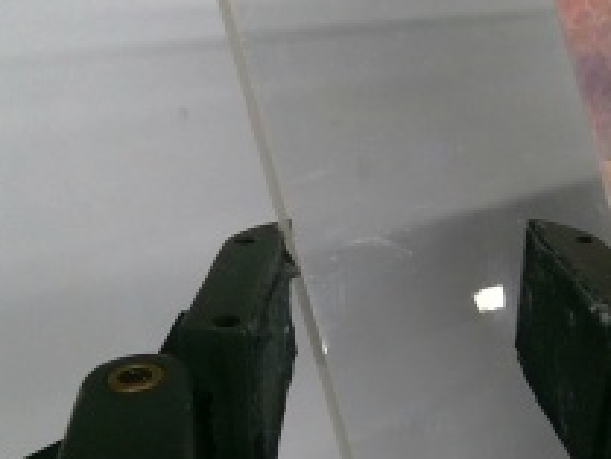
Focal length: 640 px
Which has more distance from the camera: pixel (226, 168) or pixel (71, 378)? It's pixel (226, 168).
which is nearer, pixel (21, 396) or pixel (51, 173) Pixel (21, 396) is closest.
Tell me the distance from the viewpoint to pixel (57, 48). Looks like 21.7cm.
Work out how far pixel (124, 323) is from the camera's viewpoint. The camera is 18.6cm from pixel (124, 323).
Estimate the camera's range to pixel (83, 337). About 18.1cm.
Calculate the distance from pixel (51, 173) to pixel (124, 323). Somewhere around 5.1cm.
